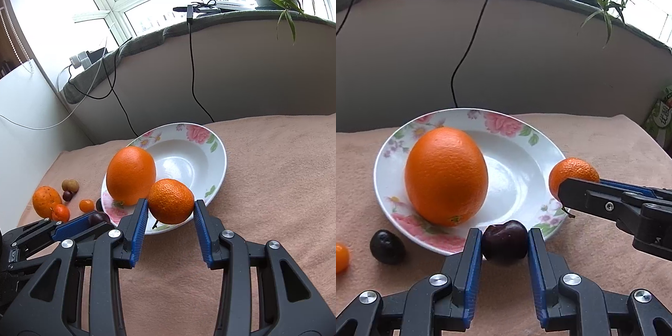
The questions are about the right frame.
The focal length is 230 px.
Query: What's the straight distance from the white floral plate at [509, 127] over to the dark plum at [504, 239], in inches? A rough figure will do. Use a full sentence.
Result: The straight-line distance between the white floral plate at [509, 127] and the dark plum at [504, 239] is 7 inches.
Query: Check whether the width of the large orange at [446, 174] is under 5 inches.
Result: yes
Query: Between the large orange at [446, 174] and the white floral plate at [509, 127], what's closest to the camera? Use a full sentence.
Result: The large orange at [446, 174] and the white floral plate at [509, 127] differ in depth, and the closer of them is the large orange.
